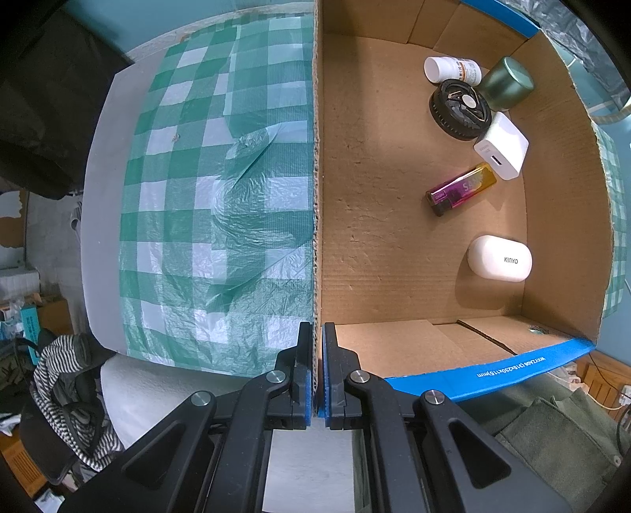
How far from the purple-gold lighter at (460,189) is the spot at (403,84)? 116 mm
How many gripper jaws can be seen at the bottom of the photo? Two gripper jaws can be seen.
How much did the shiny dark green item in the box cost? Can't tell from the photo.
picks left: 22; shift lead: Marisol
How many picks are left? 22 picks
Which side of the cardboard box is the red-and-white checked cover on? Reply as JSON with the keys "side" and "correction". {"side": "left, with a bit also showing on the right", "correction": "the checked cover is green and white, not red and white"}
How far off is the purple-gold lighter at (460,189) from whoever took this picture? 171 mm
